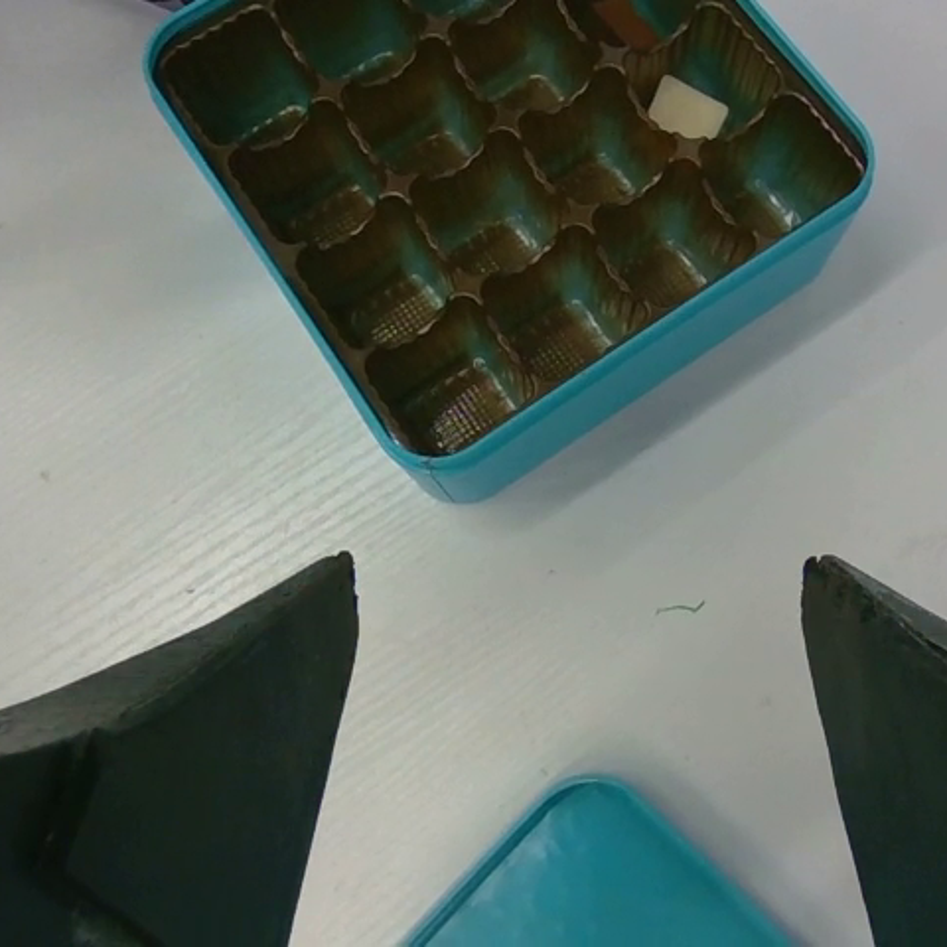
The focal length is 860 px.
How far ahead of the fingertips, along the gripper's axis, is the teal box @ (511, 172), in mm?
About 192 millimeters.

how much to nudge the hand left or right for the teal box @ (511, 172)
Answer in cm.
That's 2.5 centimeters left.

